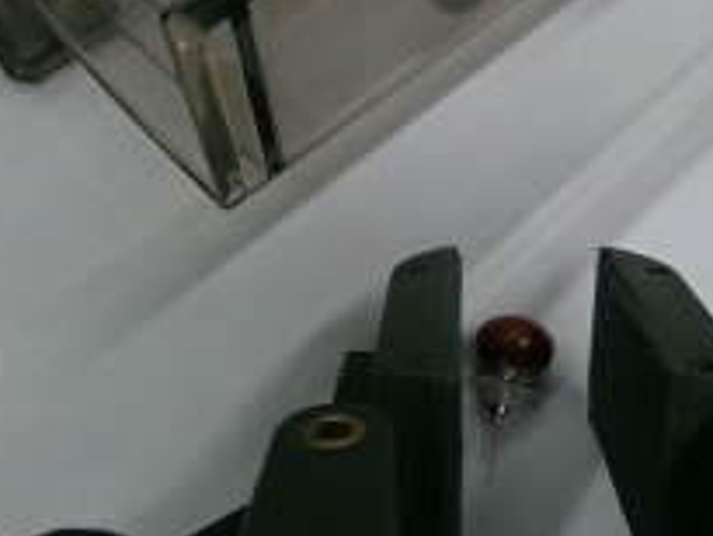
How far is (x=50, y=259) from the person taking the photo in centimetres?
13.0

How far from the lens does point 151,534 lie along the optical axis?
0.362ft

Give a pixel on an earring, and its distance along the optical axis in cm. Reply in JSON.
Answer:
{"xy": [513, 353], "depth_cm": 10.5}

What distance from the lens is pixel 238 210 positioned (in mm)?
133

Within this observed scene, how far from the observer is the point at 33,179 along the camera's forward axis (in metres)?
0.14

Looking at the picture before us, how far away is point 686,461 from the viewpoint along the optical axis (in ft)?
0.23

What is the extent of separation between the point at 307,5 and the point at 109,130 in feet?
0.27

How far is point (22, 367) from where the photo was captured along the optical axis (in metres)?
0.12

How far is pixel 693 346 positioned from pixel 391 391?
3.1cm

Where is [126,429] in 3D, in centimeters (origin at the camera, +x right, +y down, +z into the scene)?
(-3.3, 2.4, 11.7)

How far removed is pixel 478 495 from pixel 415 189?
0.05 metres

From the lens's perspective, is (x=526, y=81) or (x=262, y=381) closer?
(x=262, y=381)

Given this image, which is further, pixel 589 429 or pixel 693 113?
pixel 693 113

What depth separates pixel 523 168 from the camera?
0.437 feet

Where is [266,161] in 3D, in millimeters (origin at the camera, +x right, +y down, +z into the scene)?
(-9, -12, 84)

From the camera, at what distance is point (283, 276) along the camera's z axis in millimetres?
127
